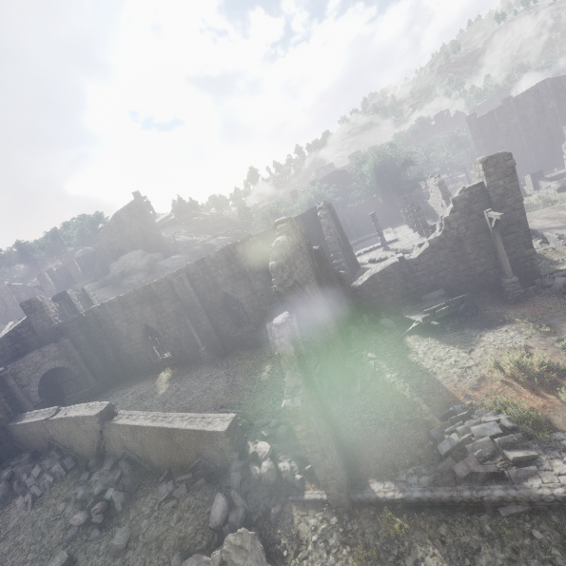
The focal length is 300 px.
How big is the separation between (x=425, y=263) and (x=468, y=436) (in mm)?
10311

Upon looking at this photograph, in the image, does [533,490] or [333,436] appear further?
[333,436]

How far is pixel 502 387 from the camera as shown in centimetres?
1041

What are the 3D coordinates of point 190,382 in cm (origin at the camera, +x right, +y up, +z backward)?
(-588, -635, -1967)

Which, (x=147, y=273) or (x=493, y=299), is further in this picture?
(x=147, y=273)

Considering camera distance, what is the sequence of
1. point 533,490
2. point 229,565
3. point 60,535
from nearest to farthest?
1. point 533,490
2. point 229,565
3. point 60,535

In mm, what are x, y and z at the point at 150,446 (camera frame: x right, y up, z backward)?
(-5530, -6829, -12972)

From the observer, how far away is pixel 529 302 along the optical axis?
573 inches

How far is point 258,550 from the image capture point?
344 inches

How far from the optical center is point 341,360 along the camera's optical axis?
13.1 meters

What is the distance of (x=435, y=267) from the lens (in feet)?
56.6

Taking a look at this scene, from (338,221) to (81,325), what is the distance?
75.3 ft

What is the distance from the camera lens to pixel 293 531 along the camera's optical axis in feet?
30.8

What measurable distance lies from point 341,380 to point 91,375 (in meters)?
21.1

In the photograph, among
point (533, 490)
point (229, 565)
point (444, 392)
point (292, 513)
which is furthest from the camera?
point (444, 392)

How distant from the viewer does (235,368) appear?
1921cm

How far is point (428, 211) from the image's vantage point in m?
35.4

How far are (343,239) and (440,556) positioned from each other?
22393mm

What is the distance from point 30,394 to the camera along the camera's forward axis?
20.3 metres

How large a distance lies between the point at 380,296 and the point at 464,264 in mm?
4828

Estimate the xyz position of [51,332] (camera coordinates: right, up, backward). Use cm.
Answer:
(-1816, -385, -2420)

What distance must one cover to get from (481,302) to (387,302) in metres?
4.83

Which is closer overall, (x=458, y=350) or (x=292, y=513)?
(x=292, y=513)
